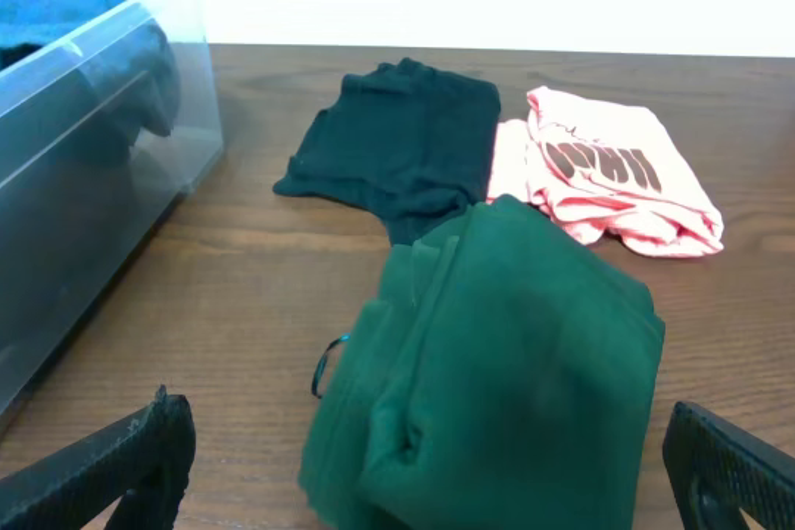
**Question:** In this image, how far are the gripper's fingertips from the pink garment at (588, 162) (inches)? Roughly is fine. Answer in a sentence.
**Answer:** Measured at the fingertips, my distance to the pink garment at (588, 162) is 11 inches.

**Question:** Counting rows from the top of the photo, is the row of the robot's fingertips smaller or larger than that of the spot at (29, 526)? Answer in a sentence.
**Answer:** The row number is smaller for the robot's fingertips.

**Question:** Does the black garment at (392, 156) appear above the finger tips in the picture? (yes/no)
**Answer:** Yes.

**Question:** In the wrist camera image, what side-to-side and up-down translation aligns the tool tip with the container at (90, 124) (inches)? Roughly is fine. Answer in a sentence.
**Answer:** For the TCP to aim directly at the container, the required in-plane correction is 7 inches left and 1 inch up.

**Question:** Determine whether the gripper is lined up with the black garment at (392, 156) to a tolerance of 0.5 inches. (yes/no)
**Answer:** No

